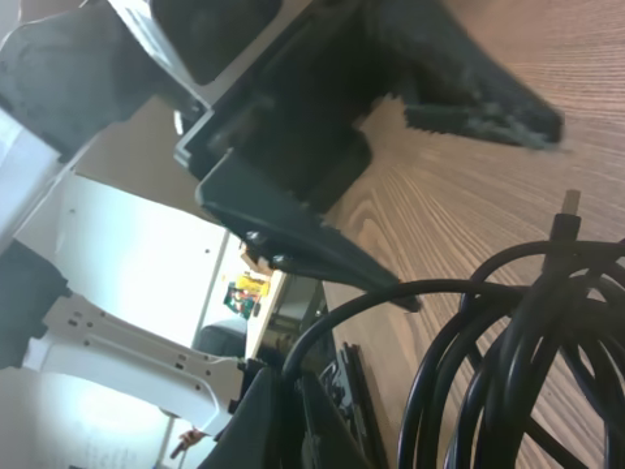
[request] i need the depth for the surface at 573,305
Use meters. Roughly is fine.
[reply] It's about 0.10 meters away.
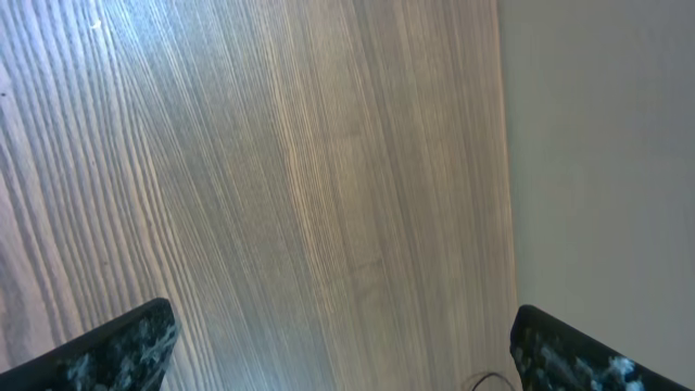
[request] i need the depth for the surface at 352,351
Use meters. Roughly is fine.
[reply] It's about 0.45 meters away.
